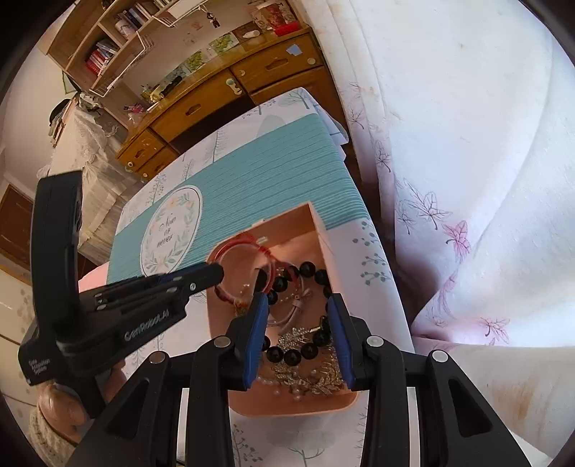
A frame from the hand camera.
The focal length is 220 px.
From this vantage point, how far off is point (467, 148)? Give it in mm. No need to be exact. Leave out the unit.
158
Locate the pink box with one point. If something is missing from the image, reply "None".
(289, 235)
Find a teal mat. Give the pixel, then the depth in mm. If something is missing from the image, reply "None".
(270, 172), 313 mm
